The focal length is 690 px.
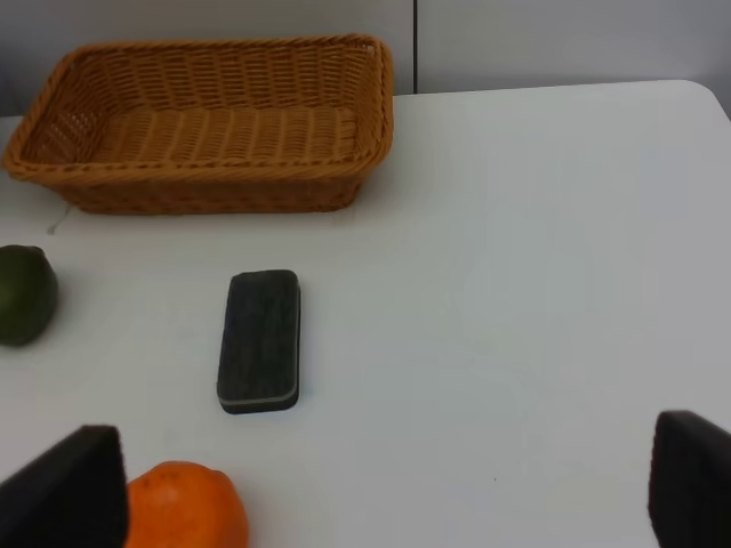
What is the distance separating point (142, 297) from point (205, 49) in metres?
0.25

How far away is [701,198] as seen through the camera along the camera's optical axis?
0.55m

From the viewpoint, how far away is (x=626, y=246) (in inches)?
20.46

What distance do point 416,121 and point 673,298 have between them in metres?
0.28

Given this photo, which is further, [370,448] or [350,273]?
[350,273]

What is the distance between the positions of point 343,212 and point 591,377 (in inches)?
8.97

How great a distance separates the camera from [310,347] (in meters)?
0.47

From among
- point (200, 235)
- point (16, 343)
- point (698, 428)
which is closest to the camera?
point (698, 428)

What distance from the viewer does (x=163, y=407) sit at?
44.0 centimetres

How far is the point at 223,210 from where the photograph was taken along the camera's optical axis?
0.55m

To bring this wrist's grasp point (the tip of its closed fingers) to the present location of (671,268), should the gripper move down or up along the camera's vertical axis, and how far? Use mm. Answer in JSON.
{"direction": "up", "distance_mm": 35}

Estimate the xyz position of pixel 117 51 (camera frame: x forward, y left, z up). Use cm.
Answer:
(62.3, 22.3, 19.8)

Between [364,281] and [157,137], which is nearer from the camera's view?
[364,281]

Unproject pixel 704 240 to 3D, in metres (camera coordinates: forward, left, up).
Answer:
(0.521, -0.249, 0.026)

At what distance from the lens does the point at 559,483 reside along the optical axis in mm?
396

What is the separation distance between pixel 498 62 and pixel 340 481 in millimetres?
448

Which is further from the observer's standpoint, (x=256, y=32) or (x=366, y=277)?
(x=256, y=32)

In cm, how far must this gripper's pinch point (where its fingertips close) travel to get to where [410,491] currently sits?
29.2

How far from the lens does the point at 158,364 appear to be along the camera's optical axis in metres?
0.46

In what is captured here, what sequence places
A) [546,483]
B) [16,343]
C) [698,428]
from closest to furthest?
[698,428] → [546,483] → [16,343]

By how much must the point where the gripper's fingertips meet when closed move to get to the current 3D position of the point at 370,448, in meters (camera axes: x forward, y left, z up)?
(0.295, 0.001, -0.073)

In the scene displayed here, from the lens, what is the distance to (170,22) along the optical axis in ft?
2.11

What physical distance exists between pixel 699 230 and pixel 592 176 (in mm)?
93

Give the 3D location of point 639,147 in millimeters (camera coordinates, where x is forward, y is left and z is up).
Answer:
(598, -231, 109)

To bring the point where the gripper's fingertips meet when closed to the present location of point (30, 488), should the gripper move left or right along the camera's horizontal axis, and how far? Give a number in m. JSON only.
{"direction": "left", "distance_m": 0.048}

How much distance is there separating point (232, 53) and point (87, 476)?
0.57 metres

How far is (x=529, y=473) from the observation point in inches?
15.76
